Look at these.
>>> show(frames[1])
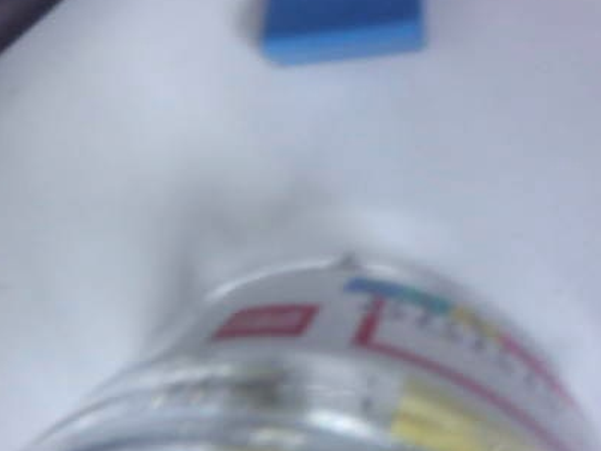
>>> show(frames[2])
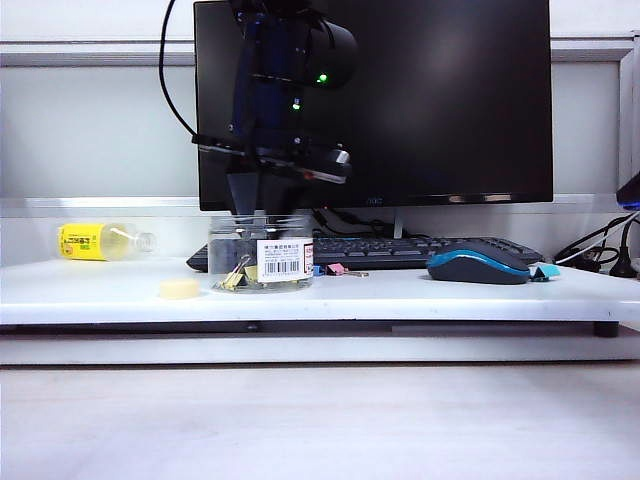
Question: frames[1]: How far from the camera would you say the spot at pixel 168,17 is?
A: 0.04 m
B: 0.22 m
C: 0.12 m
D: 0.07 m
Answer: C: 0.12 m

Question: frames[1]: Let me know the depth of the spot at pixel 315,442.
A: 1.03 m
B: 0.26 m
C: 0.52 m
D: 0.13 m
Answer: D: 0.13 m

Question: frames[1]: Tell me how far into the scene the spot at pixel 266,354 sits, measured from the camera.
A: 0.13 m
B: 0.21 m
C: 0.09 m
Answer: A: 0.13 m

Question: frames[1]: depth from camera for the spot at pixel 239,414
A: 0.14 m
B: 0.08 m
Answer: A: 0.14 m

